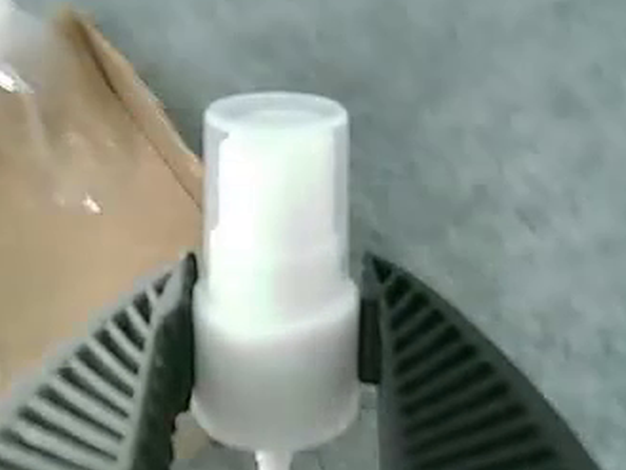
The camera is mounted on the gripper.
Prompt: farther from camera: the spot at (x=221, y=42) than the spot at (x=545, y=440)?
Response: Yes

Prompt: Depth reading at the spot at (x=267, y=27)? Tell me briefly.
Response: In camera coordinates, the spot at (x=267, y=27) has a depth of 413 millimetres.

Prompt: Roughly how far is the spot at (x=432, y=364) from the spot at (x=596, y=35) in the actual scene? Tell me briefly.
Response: The spot at (x=432, y=364) and the spot at (x=596, y=35) are 328 millimetres apart.

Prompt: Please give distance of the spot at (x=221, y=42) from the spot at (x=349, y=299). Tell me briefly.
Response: Measured point to point, the spot at (x=221, y=42) and the spot at (x=349, y=299) are 312 millimetres apart.

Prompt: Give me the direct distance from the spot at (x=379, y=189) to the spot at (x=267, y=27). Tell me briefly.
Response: The spot at (x=379, y=189) and the spot at (x=267, y=27) are 103 millimetres apart.

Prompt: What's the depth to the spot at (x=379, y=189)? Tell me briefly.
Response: Along the camera's viewing axis, the spot at (x=379, y=189) is 376 millimetres out.

